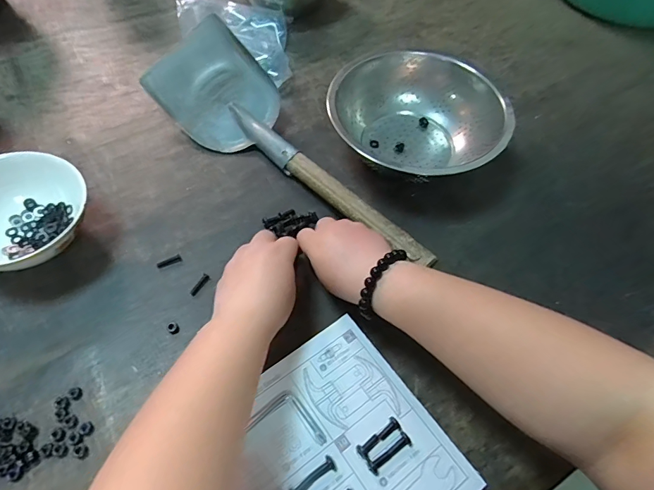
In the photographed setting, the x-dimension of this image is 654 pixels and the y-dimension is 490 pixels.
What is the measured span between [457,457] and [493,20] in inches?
27.38

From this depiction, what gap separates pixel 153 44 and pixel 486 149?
1.649ft

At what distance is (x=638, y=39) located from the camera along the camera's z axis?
633mm

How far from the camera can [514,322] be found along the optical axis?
0.944ft

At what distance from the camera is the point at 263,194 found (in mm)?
477

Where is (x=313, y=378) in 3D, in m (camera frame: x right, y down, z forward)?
(-0.012, 0.114, 0.348)

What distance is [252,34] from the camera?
0.599 metres

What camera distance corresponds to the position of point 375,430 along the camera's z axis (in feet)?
1.082

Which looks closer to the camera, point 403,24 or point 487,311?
point 487,311

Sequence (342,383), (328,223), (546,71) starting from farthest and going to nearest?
(546,71) → (328,223) → (342,383)

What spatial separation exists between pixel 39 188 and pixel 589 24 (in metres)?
0.838

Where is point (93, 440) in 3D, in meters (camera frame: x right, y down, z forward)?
(-0.193, 0.161, 0.329)

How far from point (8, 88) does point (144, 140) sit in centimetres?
22.3

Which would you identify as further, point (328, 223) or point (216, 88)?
point (216, 88)

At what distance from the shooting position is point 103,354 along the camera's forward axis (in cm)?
36.3

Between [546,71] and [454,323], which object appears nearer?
[454,323]

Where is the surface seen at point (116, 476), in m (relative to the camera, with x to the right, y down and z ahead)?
(-0.105, 0.115, 0.198)

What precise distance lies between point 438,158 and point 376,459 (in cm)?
35.7

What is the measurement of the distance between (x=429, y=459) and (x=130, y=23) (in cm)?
72.6

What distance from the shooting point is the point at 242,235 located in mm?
442

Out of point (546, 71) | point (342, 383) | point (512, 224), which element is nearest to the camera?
point (342, 383)

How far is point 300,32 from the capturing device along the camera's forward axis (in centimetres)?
64.1

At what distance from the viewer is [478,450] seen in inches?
13.92
